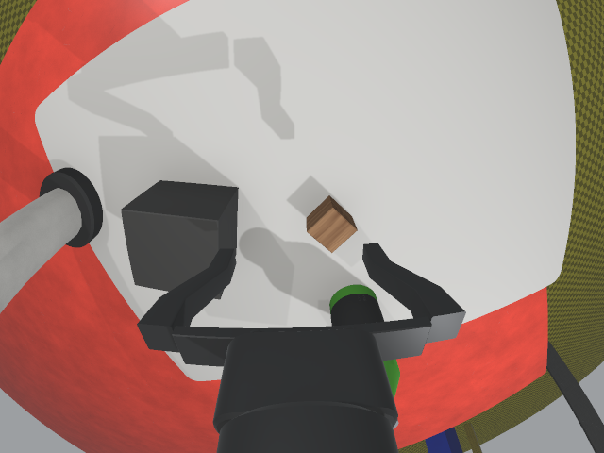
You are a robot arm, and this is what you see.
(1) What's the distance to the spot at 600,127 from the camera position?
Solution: 915 mm.
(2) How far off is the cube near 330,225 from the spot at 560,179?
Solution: About 289 mm.
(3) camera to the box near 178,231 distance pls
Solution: The depth is 190 mm.
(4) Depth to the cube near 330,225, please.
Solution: About 234 mm.
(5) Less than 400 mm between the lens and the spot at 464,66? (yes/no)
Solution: Yes.
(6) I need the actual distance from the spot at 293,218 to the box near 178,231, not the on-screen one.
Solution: Close to 109 mm.
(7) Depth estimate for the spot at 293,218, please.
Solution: 265 mm or so.
